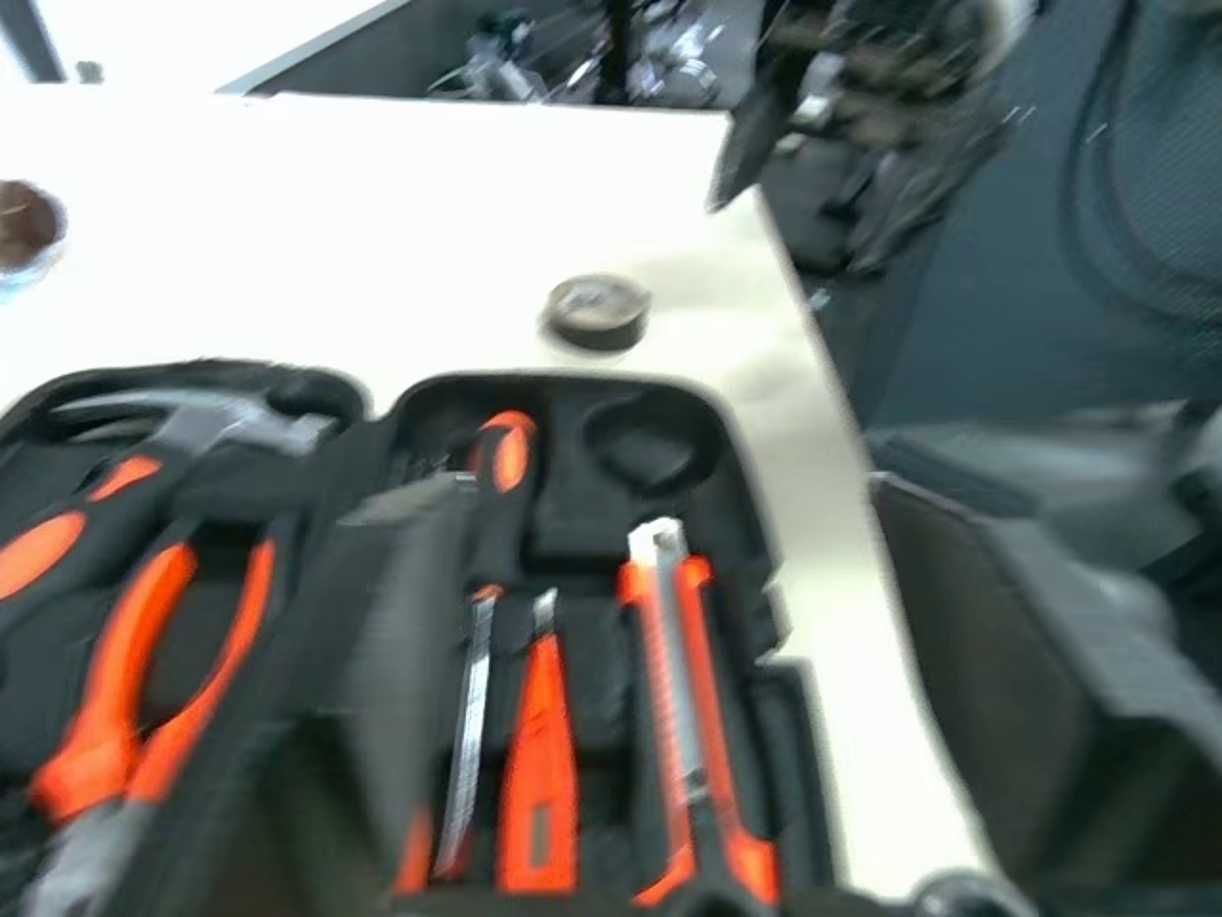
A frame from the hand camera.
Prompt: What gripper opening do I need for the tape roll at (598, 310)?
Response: Roughly 5.2 cm.

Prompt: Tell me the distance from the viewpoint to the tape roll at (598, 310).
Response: It's roughly 39.7 cm from the lens.

